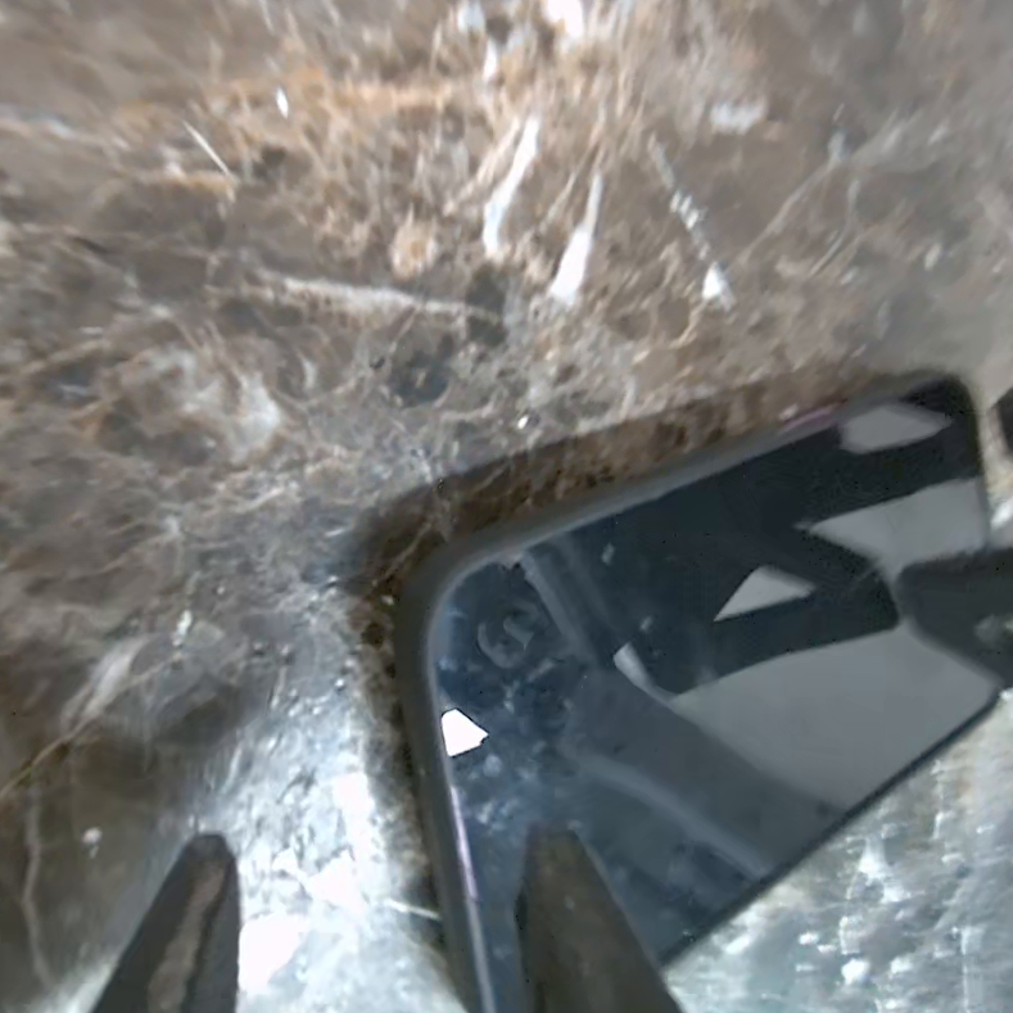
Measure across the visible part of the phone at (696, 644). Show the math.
Real size ≈ 7.6 cm
Edges: (637, 482), (782, 876)
Size in the image = sqrt((782 - 637)^2 + (876 - 482)^2) = 420 px
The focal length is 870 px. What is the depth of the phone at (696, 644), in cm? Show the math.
Depth = focal length * real size / size in the image = 870 * 7.6 / 420 = 15.7 cm
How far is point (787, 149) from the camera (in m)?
0.177
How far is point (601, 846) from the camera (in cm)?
13.6
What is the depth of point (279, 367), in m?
0.123
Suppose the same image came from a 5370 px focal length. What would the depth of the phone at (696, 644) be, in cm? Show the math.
Depth = focal length * real size / size in the image = 5370 * 7.6 / 420 = 97.2 cm
